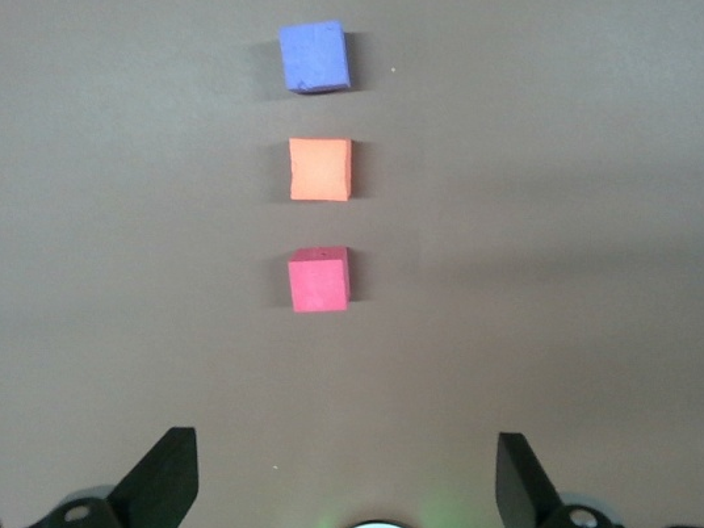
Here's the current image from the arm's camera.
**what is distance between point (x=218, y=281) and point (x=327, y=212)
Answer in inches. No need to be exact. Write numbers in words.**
Six inches.

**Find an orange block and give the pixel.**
(x=319, y=168)

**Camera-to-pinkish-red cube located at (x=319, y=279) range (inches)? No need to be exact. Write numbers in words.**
Twenty-two inches.

